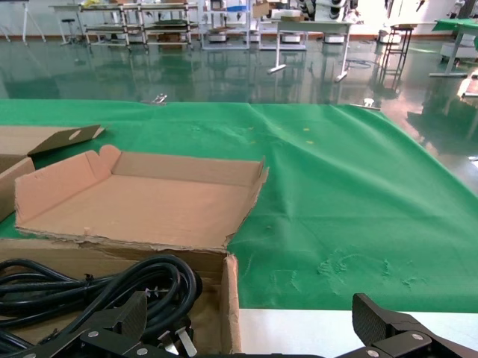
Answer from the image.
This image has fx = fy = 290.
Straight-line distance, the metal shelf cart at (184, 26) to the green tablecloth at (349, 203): 4692 mm.
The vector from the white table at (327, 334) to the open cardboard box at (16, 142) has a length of 612 mm.
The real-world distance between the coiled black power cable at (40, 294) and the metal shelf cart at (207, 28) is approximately 4828 mm.
